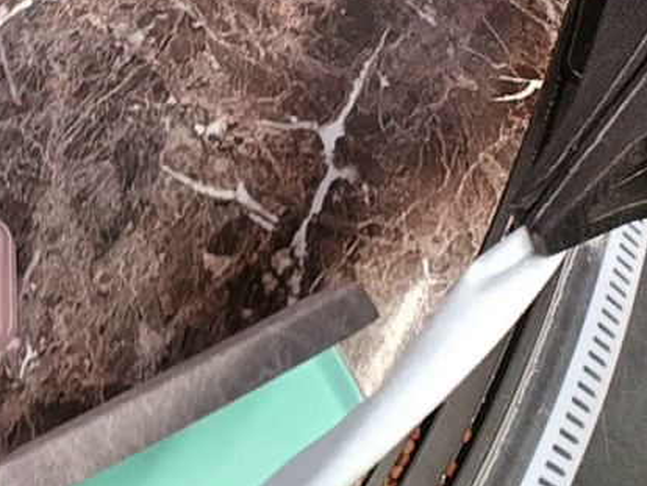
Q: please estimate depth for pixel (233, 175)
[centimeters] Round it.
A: Around 29 cm.
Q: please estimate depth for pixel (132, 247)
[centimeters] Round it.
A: Around 26 cm.
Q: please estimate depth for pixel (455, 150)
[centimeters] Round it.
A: Around 33 cm.
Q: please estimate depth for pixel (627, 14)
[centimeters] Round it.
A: Around 12 cm.
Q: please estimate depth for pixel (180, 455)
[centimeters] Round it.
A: Around 23 cm.
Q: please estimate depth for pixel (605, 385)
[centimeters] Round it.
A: Around 31 cm.
